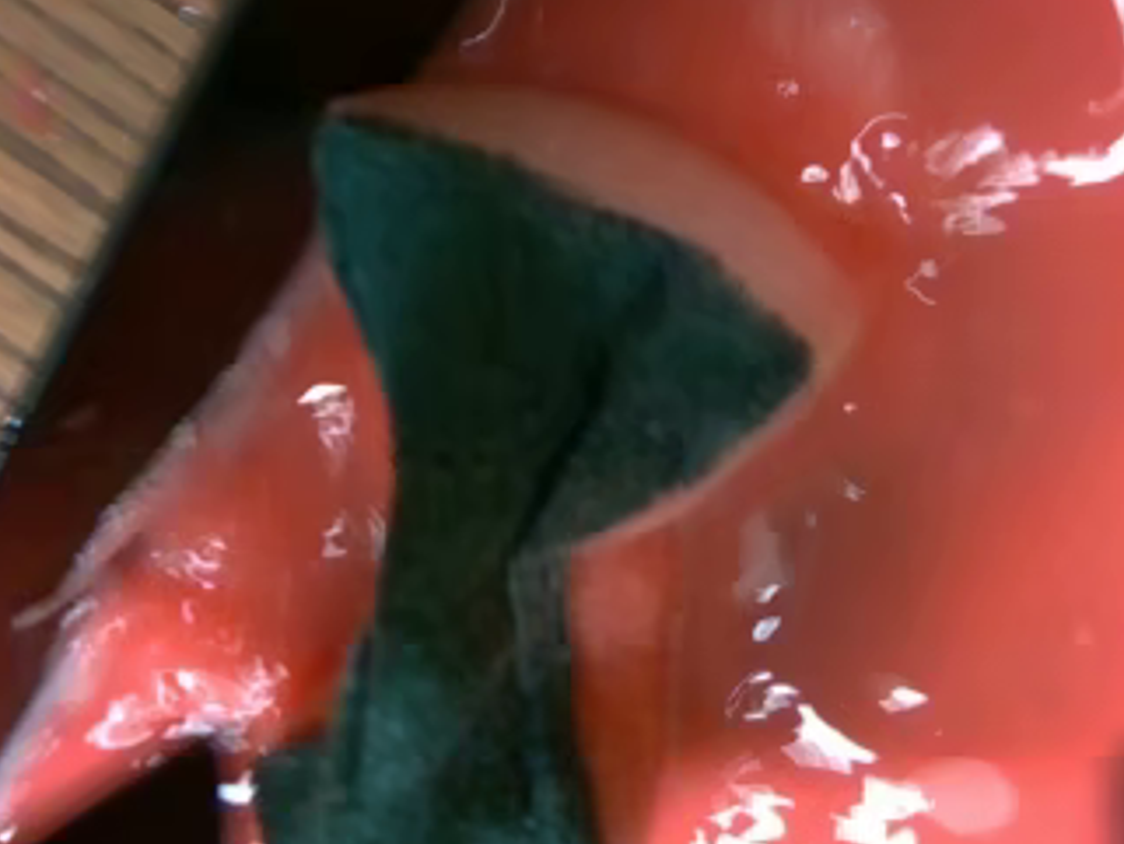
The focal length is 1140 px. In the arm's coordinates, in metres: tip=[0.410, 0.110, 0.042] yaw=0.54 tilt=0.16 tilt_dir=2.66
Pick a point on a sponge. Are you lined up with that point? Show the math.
Sponge: at (516, 506)
Where the gripper would land: (710, 557)
Gap right in the picture ≈ -0.017 m
Gap up in the picture ≈ 0.016 m
Picture right, in the arm's axes = (cos(yaw), sin(yaw)) = (cos(0.54), sin(0.54)) = (0.858, 0.514)
Picture up, in the arm's axes = (-sin(yaw), cos(yaw)) = (-0.514, 0.858)
Move = gap right · picture right + gap up · picture up = -0.017 · (0.858, 0.514) + 0.016 · (-0.514, 0.858) = (-0.023, 0.005) m
Goal = tip + move = (0.410, 0.110) + (-0.023, 0.005) = (0.387, 0.115) m
Distance to move = √((-0.023)² + 0.005²) = 0.024 m
Lined up (within 0.02 m)? 0.024 ≥ 0.02, so no
